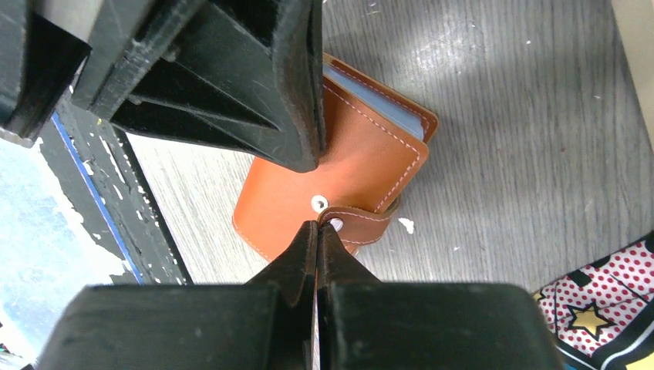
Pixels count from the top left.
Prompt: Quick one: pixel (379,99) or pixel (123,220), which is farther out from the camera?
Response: pixel (123,220)

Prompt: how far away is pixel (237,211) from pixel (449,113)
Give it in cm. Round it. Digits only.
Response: 12

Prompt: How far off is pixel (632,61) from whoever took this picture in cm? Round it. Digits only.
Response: 11

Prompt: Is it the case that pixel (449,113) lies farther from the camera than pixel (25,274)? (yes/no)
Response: No

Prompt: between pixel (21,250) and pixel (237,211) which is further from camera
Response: pixel (21,250)

